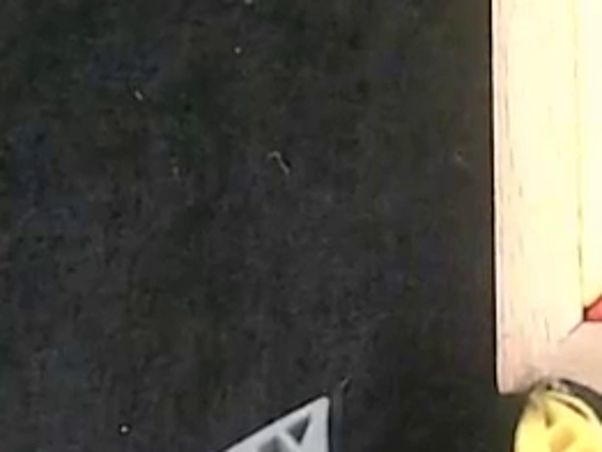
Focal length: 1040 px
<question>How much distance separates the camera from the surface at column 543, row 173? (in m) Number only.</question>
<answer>0.133</answer>
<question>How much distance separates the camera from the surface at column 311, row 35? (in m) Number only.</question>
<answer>0.144</answer>
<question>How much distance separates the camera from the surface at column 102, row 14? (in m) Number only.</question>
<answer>0.147</answer>
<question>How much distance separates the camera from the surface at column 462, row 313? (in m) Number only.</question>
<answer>0.137</answer>
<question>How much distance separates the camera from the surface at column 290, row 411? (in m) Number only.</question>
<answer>0.137</answer>
